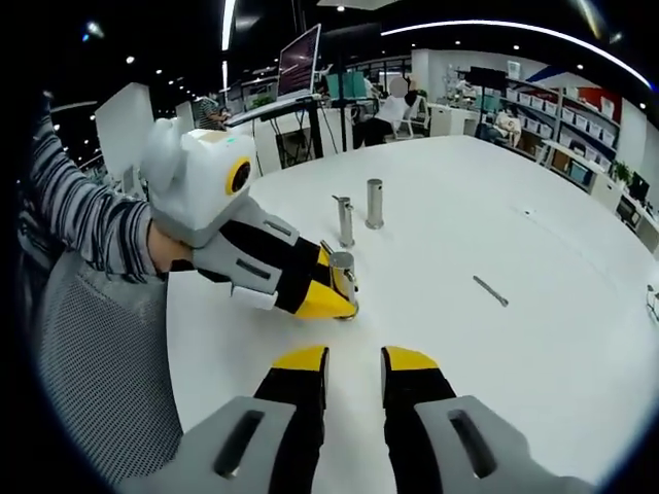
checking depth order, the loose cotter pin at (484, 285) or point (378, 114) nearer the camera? The loose cotter pin at (484, 285) is nearer the lens.
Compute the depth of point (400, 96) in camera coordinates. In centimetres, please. Its depth is about 202.2 centimeters.
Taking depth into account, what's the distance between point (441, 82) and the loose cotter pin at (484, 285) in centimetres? Close to 619.0 centimeters.
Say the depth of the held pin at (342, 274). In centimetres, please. I'd say 15.4 centimeters.
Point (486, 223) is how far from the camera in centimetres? It's about 28.6 centimeters away.
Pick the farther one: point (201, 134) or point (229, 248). Point (229, 248) is more distant.
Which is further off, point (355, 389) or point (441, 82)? It would be point (441, 82).
